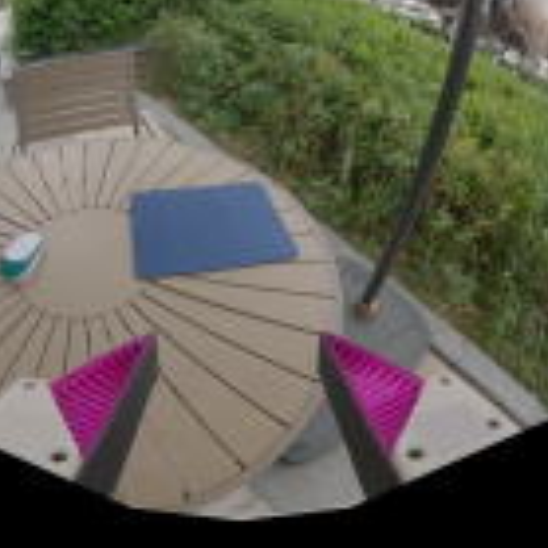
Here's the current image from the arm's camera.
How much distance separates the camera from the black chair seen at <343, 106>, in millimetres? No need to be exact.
The camera can't see the black chair from here.
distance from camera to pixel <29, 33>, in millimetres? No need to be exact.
1948 mm.
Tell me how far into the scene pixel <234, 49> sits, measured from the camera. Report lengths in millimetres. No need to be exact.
2202 mm.
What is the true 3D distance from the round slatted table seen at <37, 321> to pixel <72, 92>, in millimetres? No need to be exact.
956 mm.
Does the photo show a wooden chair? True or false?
True.
